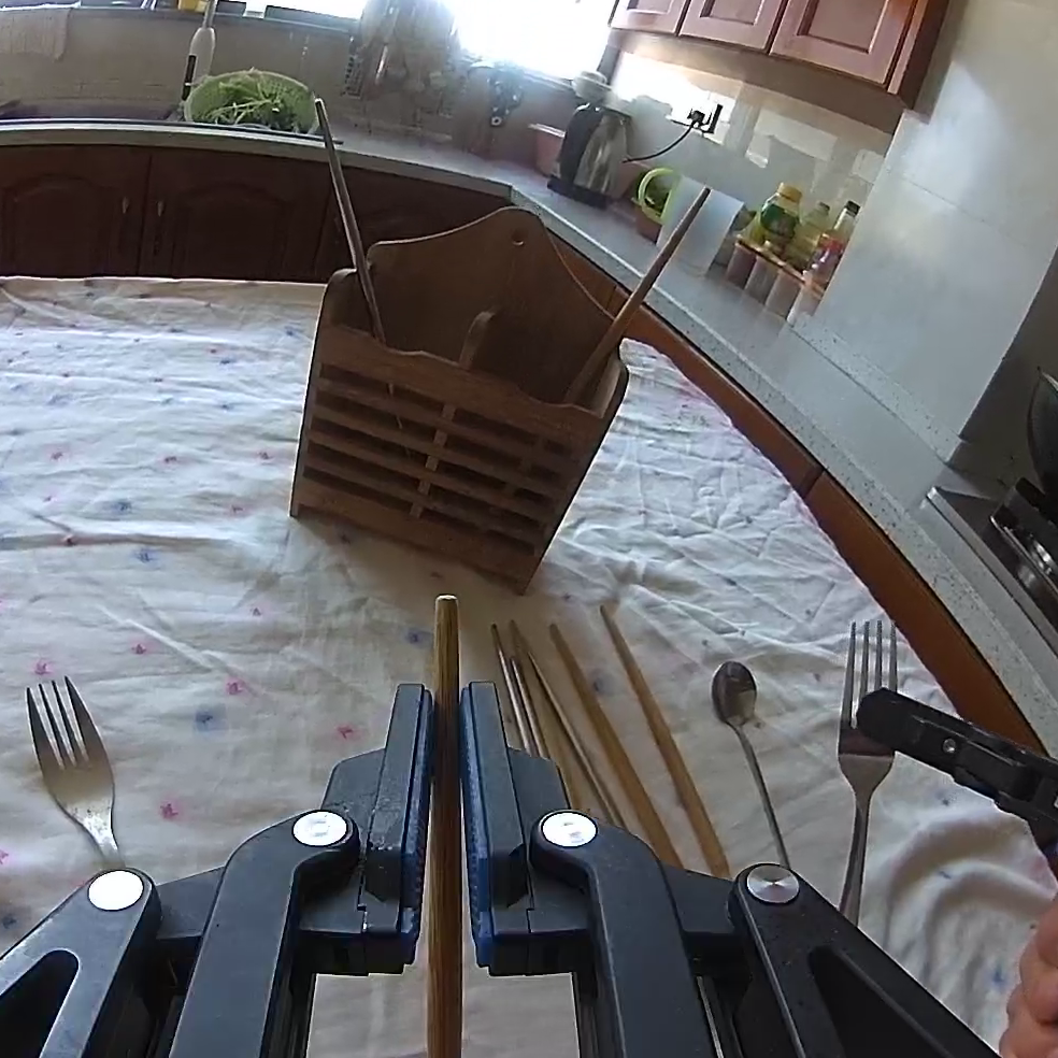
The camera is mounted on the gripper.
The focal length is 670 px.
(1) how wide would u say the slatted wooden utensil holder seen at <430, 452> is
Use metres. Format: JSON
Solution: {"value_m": 0.144}
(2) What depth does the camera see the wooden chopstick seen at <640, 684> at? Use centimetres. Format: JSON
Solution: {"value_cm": 34.1}
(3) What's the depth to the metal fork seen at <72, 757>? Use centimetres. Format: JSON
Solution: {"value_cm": 22.0}
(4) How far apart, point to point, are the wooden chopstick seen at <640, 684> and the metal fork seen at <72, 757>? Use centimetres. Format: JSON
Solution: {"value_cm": 27.9}
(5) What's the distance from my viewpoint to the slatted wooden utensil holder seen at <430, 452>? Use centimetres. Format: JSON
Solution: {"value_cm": 33.0}
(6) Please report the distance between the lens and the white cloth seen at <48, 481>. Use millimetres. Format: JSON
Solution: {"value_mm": 329}
